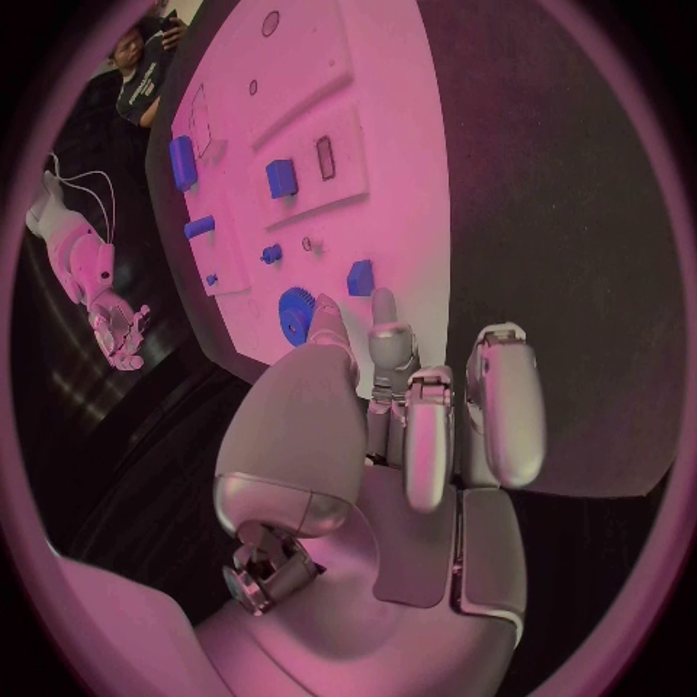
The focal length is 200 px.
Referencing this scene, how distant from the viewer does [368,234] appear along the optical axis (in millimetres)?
132

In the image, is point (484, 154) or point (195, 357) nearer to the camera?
point (484, 154)

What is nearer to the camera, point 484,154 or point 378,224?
point 484,154

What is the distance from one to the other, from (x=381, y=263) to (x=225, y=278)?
0.225 meters

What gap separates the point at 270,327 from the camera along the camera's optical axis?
0.254 m

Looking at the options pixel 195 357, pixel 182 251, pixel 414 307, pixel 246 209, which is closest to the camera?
pixel 414 307

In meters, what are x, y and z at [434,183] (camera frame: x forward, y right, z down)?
(0.096, 0.049, -0.079)

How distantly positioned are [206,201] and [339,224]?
0.744ft

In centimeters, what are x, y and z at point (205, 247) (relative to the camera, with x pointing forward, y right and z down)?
(23.2, -21.9, -12.2)

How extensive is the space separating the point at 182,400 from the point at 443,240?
51.86 inches

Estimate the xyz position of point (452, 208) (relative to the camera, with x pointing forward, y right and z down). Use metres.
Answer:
(0.098, 0.059, -0.067)

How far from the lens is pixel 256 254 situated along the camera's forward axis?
0.202 metres

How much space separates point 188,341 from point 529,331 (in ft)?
4.638

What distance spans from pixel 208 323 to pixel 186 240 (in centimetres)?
17.0

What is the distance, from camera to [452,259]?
0.364 ft

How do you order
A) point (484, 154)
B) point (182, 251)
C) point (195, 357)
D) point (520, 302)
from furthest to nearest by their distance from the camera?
point (195, 357) → point (182, 251) → point (520, 302) → point (484, 154)

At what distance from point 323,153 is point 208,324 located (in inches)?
17.80

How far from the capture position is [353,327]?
0.582 ft

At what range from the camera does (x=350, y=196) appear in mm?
122

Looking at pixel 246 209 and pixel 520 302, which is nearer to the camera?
pixel 520 302

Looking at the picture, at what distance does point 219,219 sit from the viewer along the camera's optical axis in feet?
0.626

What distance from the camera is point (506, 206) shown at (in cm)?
8.2

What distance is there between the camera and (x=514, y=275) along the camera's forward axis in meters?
0.094
